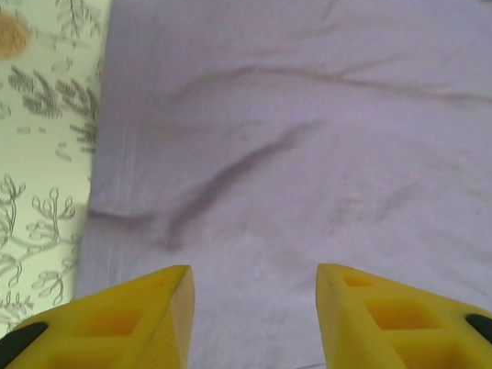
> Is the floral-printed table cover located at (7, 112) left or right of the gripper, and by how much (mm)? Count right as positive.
-132
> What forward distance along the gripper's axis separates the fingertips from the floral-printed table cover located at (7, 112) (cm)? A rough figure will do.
11
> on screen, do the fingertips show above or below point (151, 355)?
above
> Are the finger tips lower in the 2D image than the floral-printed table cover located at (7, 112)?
yes
